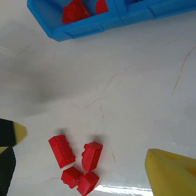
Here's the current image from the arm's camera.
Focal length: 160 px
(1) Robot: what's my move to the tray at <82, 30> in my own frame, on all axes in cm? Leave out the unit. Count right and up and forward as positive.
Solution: 1, 5, 25
